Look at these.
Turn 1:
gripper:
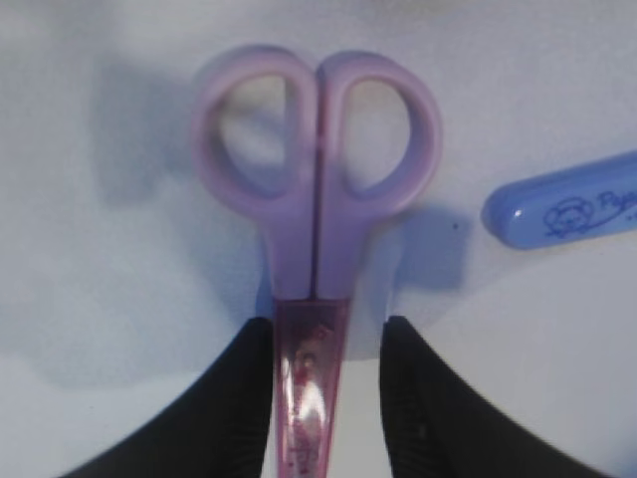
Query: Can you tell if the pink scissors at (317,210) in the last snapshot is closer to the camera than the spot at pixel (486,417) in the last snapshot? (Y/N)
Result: N
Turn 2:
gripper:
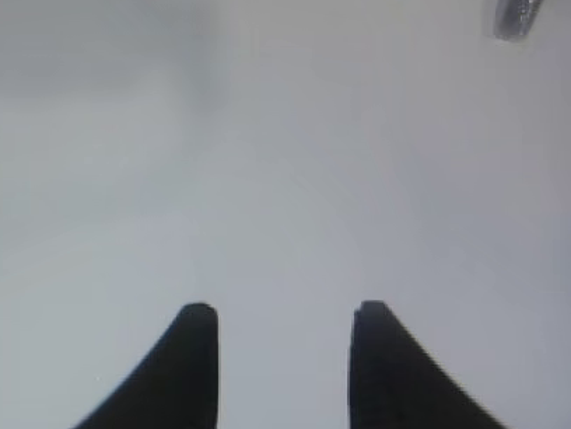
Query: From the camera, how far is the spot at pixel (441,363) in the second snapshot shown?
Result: Maybe 35.2 cm.
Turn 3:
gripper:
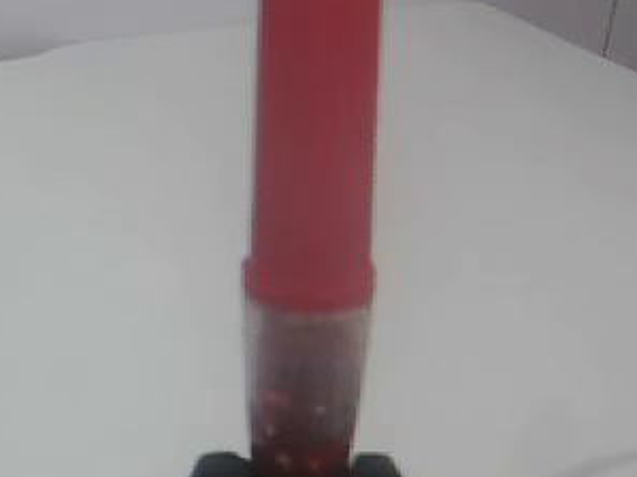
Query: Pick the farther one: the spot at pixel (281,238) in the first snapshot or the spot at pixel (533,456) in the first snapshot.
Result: The spot at pixel (281,238) in the first snapshot sits farther back.
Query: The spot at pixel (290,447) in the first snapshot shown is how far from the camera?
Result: Approximately 13.6 cm.
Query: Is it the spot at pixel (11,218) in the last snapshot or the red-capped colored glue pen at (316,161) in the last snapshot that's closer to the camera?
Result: I'd say the red-capped colored glue pen at (316,161) in the last snapshot.
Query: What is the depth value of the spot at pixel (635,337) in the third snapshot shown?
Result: The depth is 50.4 cm.
